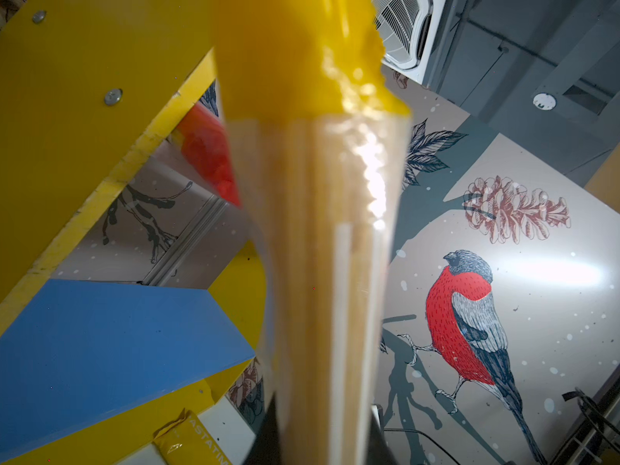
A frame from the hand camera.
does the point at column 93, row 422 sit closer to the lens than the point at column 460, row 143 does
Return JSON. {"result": true}
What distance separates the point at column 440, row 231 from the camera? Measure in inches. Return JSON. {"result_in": 26.3}
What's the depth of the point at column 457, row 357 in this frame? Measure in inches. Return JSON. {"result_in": 24.6}
